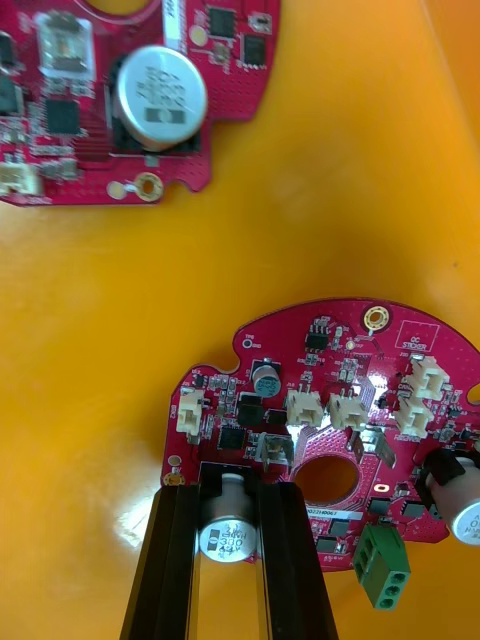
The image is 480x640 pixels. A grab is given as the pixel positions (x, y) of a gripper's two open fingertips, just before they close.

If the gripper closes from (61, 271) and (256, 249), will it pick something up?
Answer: No

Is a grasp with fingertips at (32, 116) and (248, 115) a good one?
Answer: Yes

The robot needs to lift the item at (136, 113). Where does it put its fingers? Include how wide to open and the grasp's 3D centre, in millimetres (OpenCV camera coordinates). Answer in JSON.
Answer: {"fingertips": [[61, 40], [222, 177]], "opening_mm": 39, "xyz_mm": [-16, -40, 79]}

